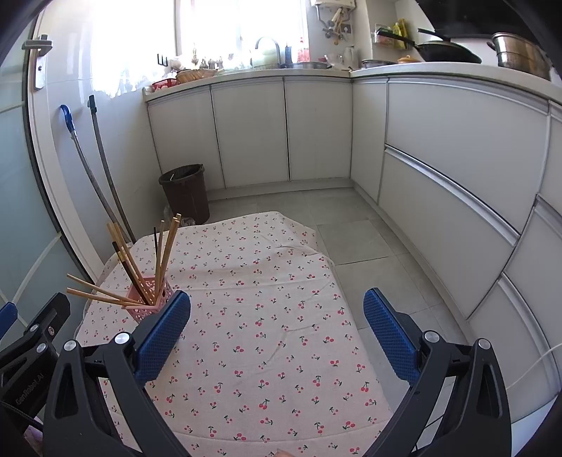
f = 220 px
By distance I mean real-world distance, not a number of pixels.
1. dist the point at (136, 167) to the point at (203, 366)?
1015 millimeters
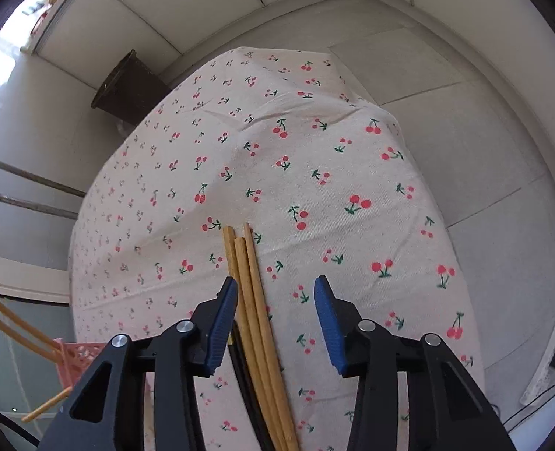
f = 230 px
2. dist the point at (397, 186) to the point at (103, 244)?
355 millimeters
